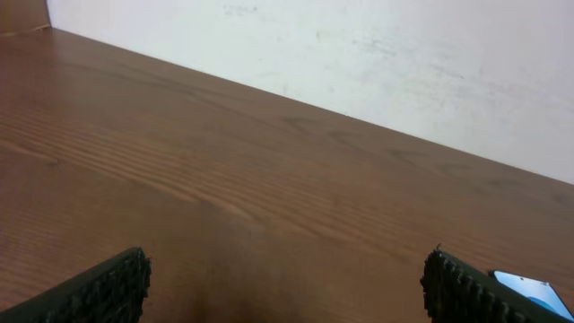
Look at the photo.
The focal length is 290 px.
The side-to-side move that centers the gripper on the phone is 10.8 inches to the right.
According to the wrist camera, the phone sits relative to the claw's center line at 7.8 inches down.
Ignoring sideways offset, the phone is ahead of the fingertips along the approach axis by 6.3 inches.
